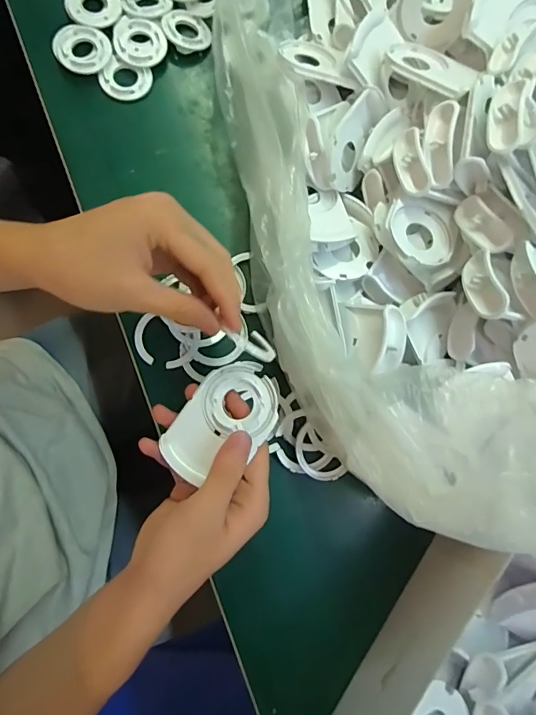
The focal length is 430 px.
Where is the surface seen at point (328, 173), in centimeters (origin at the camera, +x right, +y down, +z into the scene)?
(4.9, -14.9, 34.9)

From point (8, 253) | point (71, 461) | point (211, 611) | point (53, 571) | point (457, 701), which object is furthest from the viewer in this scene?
point (211, 611)

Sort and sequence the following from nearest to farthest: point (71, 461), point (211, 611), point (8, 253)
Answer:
point (8, 253) → point (71, 461) → point (211, 611)

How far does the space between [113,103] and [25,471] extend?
348mm

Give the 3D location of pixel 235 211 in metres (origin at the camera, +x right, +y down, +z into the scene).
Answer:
(-0.028, -0.127, 0.372)

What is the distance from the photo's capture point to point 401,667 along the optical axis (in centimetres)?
27.7

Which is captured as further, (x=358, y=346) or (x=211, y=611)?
(x=211, y=611)

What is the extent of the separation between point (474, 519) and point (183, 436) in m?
0.19

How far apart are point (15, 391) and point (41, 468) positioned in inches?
3.44

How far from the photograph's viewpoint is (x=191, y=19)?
390mm

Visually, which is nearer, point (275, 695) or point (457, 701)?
point (457, 701)

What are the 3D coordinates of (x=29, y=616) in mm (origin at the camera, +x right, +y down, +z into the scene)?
(-210, 228, 381)

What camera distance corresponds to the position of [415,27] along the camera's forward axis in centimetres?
36.2

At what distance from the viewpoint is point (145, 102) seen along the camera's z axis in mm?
375

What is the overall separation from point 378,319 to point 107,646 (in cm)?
27.2

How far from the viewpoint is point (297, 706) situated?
321mm

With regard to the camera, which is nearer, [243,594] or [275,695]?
[275,695]

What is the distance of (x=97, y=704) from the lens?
27.3 cm

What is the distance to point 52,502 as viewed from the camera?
0.42m

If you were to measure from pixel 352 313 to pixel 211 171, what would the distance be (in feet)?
0.58

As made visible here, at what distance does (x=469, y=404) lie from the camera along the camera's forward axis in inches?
10.73

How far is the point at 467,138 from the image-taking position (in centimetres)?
29.8

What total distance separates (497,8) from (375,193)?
0.526 ft
